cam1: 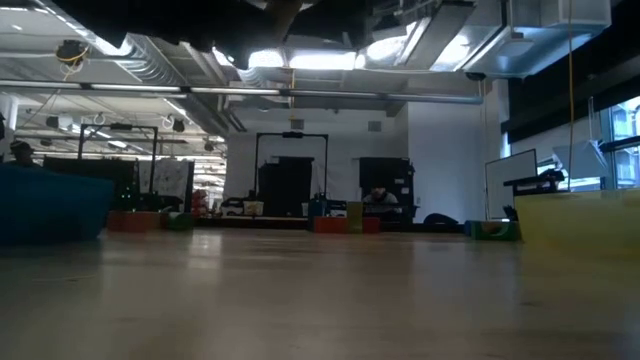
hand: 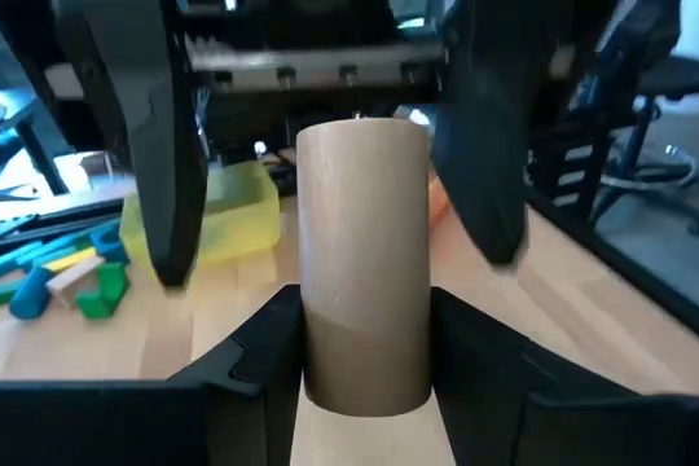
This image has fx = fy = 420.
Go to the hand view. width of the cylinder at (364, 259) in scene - 2.8 cm
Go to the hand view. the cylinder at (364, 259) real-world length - 6.0 cm
